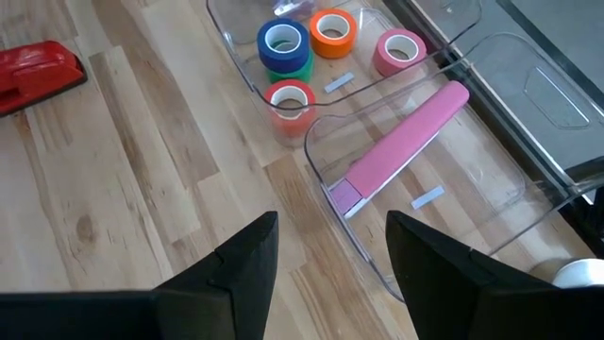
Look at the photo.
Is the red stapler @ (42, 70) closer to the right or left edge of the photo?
left
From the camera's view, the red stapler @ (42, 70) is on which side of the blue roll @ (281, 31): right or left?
left
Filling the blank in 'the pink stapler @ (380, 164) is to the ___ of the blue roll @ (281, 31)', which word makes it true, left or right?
right
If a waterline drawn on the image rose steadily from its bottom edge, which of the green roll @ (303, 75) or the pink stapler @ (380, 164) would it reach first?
the pink stapler
